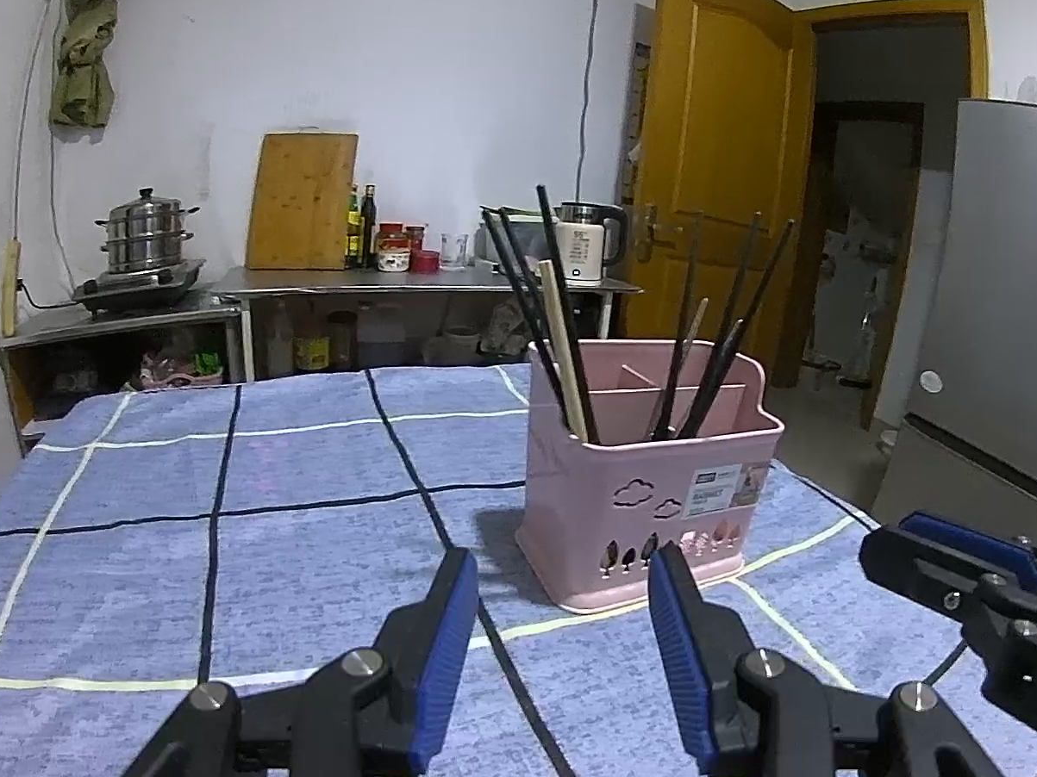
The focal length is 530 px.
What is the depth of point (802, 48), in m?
1.549
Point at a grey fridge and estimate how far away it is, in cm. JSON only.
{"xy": [981, 406], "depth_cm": 86.3}
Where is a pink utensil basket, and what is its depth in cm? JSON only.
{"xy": [602, 503], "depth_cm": 27.7}
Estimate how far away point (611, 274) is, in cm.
160.7
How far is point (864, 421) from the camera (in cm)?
287.2
